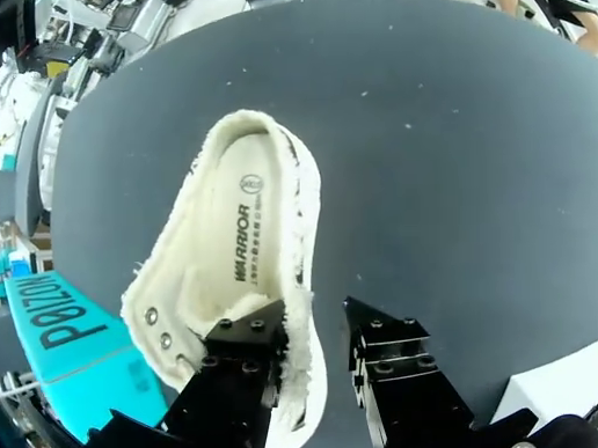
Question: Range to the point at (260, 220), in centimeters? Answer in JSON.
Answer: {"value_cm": 13.2}

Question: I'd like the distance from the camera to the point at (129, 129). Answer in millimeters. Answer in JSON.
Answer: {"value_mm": 230}

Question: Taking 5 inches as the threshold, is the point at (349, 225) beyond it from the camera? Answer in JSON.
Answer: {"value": true}

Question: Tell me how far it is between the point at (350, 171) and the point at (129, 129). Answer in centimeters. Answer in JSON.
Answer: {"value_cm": 26.7}

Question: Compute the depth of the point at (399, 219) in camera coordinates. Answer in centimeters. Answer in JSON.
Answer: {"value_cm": 15.2}

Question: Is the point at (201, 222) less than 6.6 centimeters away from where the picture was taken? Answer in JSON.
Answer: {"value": false}

